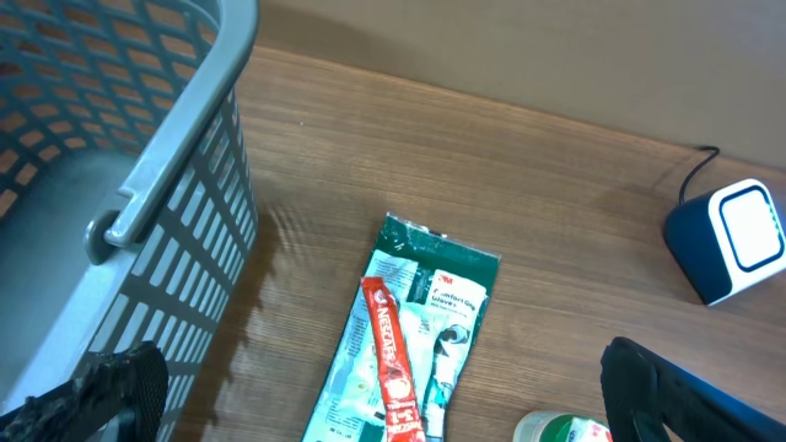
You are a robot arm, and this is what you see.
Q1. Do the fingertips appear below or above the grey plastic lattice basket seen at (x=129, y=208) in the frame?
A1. Below.

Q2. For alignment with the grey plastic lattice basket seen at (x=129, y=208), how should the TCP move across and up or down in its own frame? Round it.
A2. 10 cm to the left, 1 cm up.

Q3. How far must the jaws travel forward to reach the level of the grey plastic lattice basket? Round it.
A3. 7 cm.

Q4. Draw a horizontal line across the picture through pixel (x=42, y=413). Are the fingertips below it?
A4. No.

